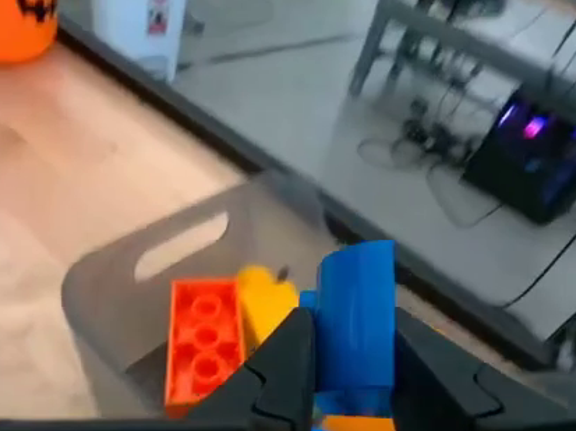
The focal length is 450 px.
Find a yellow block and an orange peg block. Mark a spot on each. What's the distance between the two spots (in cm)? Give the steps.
Yellow block: pixel (269, 299), depth ≈ 22.8 cm
Orange peg block: pixel (205, 349), depth ≈ 19.1 cm
Offset in the image plane ≈ 3.0 cm
Depth offset = 22.8 - 19.1 = 3.7 cm
Distance = √(offset in the image plane² + depth offset²) = √(3.0² + 3.7²) = 4.8 cm
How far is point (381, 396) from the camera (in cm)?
9.0
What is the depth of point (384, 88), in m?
2.932
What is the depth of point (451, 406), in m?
0.063
